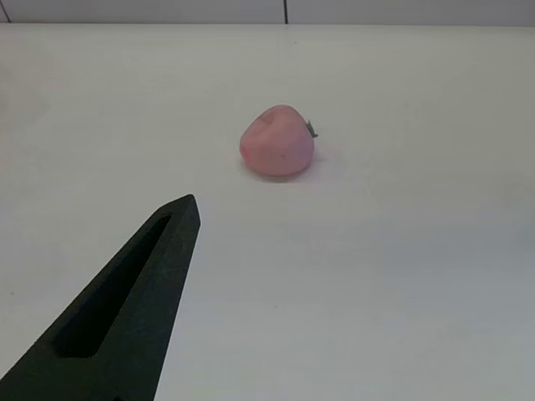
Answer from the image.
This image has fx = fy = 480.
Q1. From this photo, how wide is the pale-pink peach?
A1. ~6.2 cm

